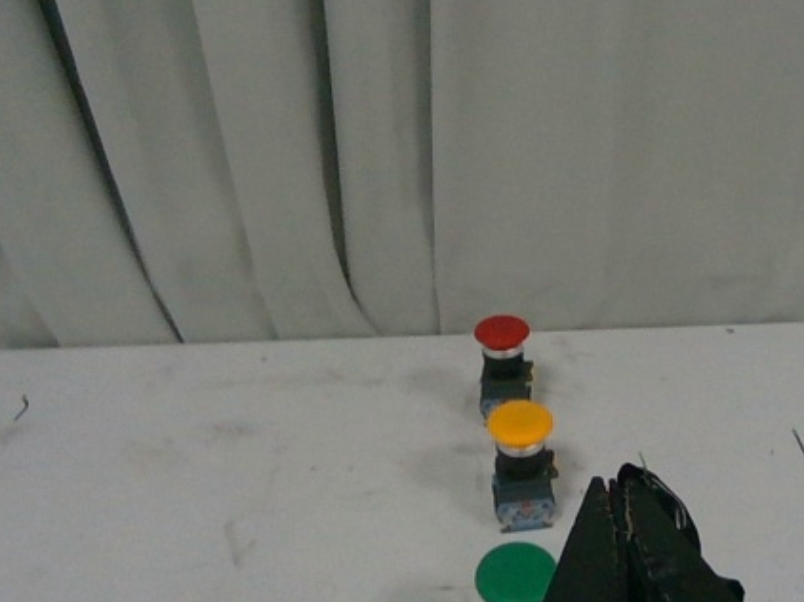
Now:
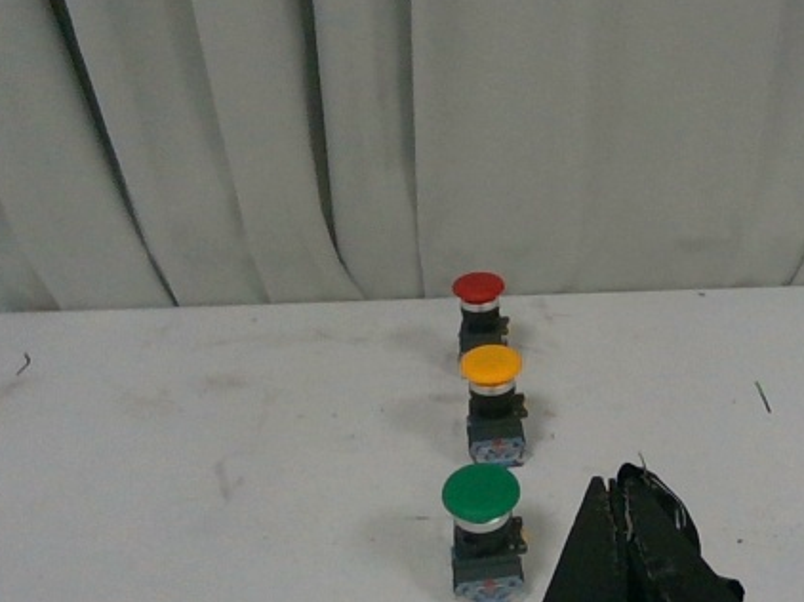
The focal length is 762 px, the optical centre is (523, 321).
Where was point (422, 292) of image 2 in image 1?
[438, 328]
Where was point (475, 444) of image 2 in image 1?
[502, 506]
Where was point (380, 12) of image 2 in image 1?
[397, 41]
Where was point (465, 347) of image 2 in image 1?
[489, 398]
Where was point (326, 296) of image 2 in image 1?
[338, 332]
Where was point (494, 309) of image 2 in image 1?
[518, 355]
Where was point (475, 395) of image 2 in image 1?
[502, 455]
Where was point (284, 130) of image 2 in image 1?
[296, 164]
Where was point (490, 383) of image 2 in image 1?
[519, 445]
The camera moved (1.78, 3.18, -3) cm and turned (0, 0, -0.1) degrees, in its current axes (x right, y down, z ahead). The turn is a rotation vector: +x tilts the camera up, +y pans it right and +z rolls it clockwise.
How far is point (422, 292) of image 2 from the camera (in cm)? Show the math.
Same point in image 1: (438, 328)
Lens distortion: small
Corrected for the turn = (438, 328) rotated by (0, 0, 0.1) degrees = (438, 328)
Disparity in y = 328 - 292 = 36 px
Pixels from centre = 328 - 321 = 7 px
Depth = (focal length * move down - pixels from centre * move ahead) / disparity = (762 * 3.18 - 7 * (-3)) / 36 = (2423.16 - (-21)) / 36 = 2444.16 / 36 = 67.9 cm
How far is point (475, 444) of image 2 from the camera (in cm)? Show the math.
Same point in image 1: (502, 506)
Lens distortion: small
Corrected for the turn = (502, 506) rotated by (0, 0, 0.1) degrees = (502, 506)
Disparity in y = 506 - 444 = 62 px
Pixels from centre = 506 - 321 = 185 px
Depth = (focal length * move down - pixels from centre * move ahead) / disparity = (762 * 3.18 - 185 * (-3)) / 62 = (2423.16 - (-555)) / 62 = 2978.16 / 62 = 48.0 cm
